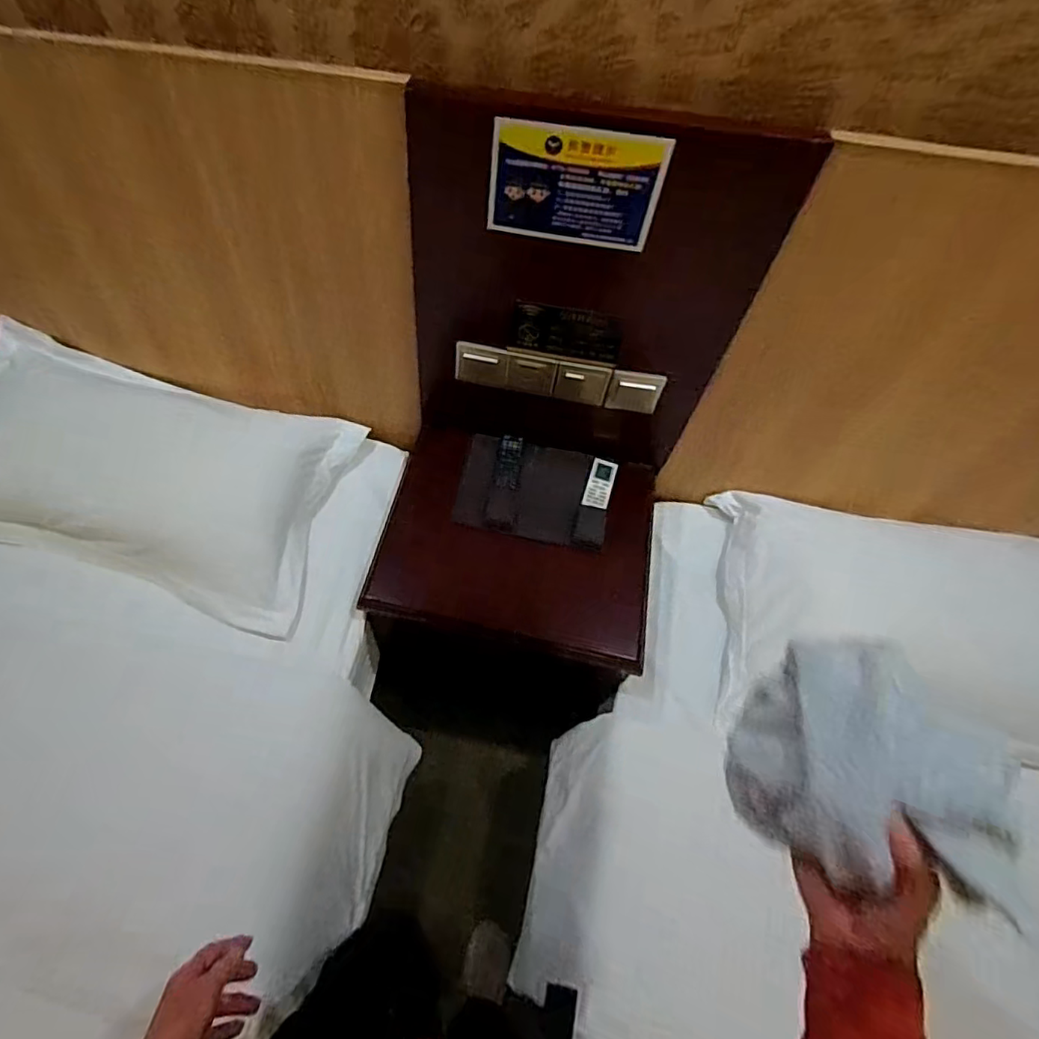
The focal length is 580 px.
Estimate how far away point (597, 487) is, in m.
1.071
